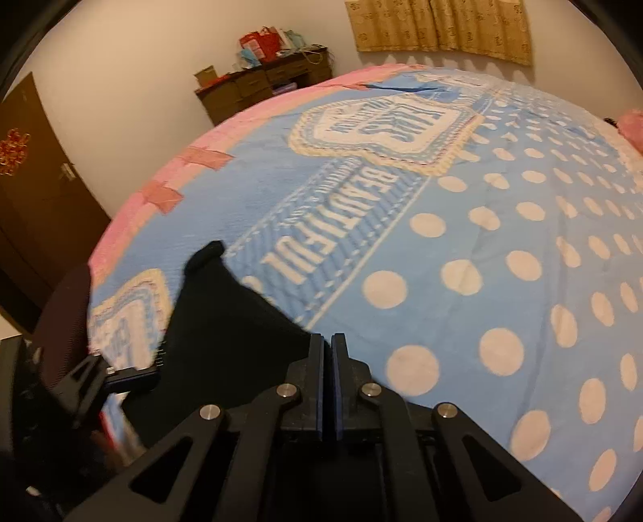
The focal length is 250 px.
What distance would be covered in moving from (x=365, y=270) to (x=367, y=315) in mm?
36

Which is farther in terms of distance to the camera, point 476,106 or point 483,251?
point 476,106

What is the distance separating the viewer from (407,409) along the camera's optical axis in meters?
0.065

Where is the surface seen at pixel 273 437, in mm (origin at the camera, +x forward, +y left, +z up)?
(54, 13, -43)

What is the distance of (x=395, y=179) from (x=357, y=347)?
0.182 m

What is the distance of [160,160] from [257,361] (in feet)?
7.334

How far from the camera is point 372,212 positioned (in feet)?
0.701

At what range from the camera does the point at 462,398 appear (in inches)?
4.11

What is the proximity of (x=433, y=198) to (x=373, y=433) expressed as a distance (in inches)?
8.19

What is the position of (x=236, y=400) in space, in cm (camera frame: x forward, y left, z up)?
(12.1, 4.9, -7.1)

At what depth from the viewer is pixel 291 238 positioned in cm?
21.7

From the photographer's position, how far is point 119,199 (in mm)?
1431

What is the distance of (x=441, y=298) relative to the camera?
5.75 inches

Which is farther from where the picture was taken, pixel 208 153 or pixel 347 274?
pixel 208 153

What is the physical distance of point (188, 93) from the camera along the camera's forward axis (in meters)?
1.456

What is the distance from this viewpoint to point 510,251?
148 millimetres

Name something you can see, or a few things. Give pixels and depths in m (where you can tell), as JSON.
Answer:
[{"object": "brown door", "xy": [36, 192]}, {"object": "blue bedspread", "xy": [461, 240], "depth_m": 0.169}, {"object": "cluttered dark wooden dresser", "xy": [261, 86], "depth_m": 1.439}]
